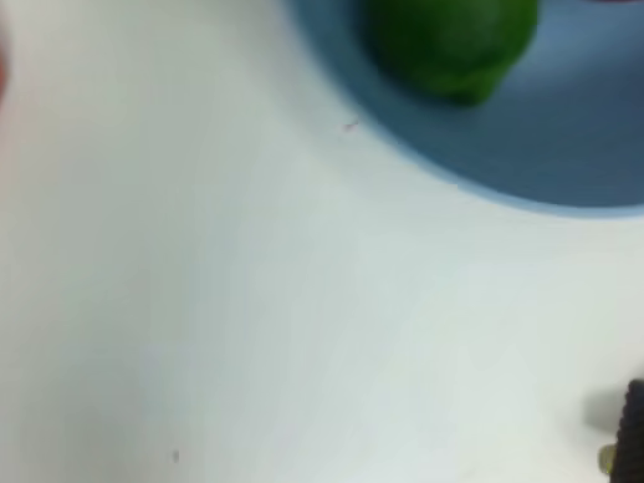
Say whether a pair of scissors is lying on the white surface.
No, there are no scissors.
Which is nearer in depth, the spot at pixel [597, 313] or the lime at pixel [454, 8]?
lime at pixel [454, 8]
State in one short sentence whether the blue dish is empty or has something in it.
The blue dish has something in it.
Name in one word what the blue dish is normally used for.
Serving
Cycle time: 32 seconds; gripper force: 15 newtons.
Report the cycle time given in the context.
32 seconds
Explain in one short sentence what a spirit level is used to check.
A spirit level checks whether a surface is perfectly horizontal or vertical.
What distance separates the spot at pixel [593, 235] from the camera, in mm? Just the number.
310
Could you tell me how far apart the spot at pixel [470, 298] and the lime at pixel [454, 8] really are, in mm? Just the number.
113
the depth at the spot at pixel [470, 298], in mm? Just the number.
308
